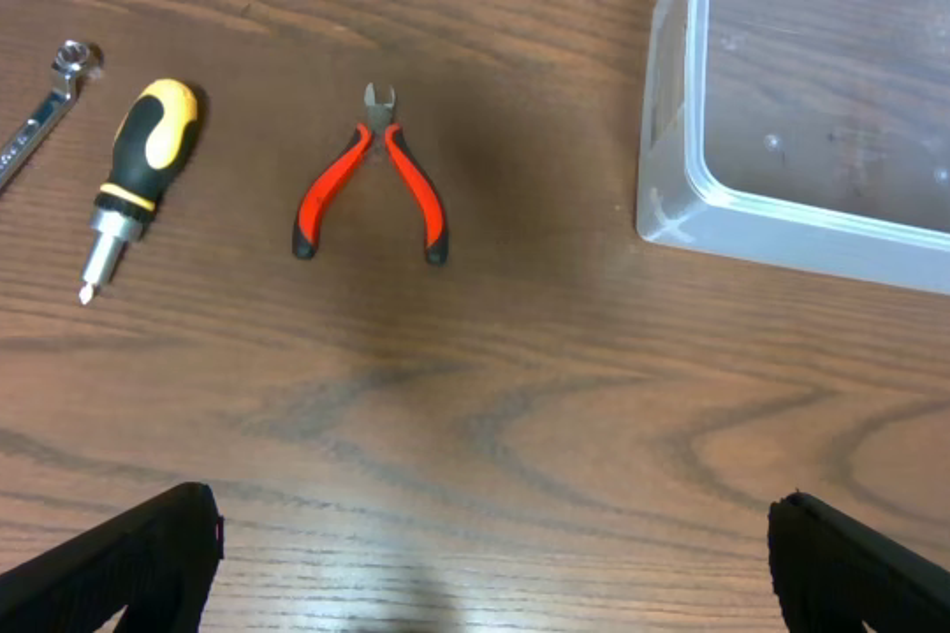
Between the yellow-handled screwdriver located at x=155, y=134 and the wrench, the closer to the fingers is the yellow-handled screwdriver.
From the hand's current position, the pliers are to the left.
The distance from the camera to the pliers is 30.7 cm.
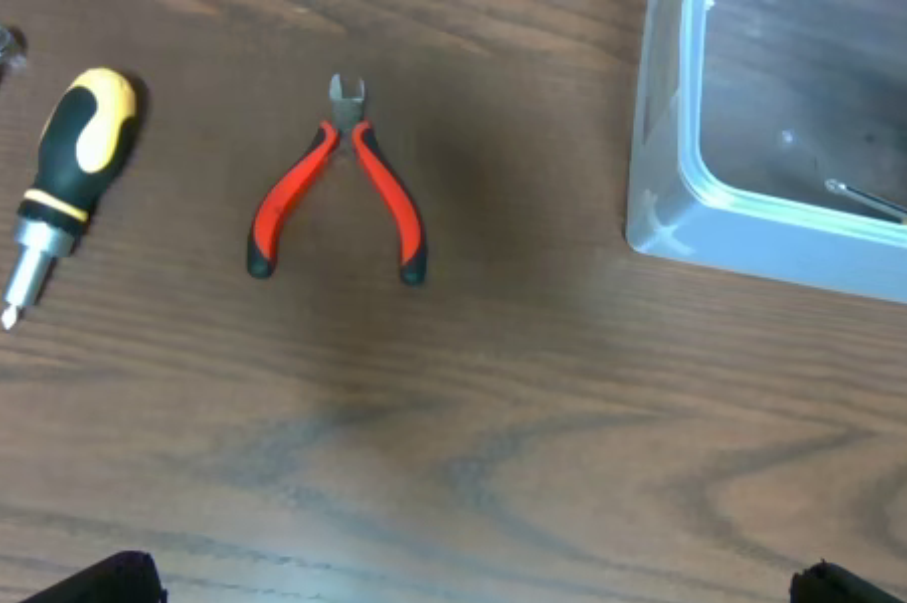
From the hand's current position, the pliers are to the left.
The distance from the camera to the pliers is 30.3 cm.
